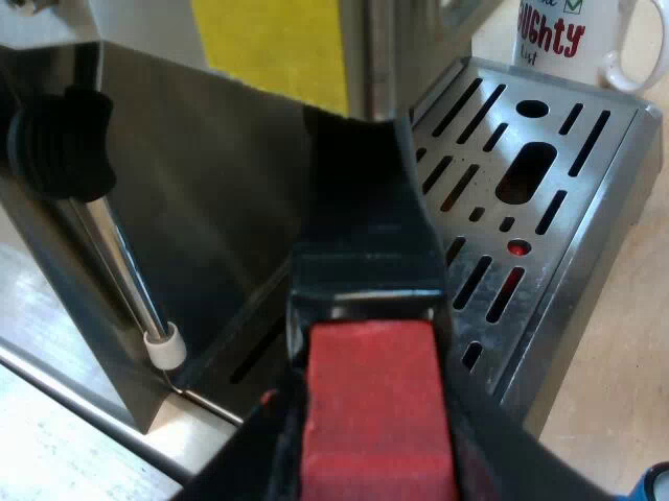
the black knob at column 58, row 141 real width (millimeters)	25
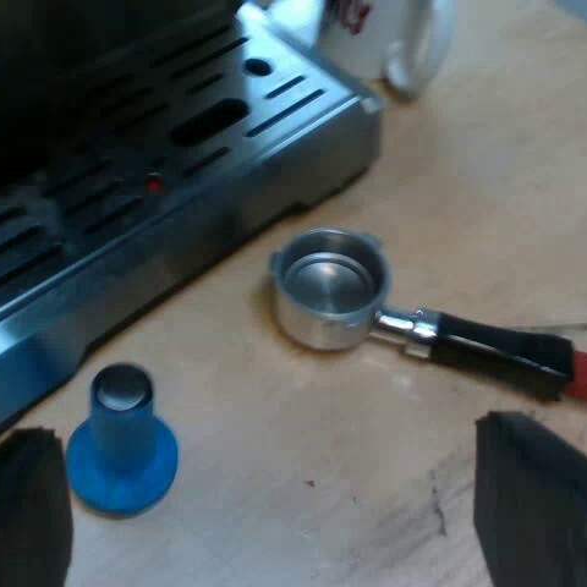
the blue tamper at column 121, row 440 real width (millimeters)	47
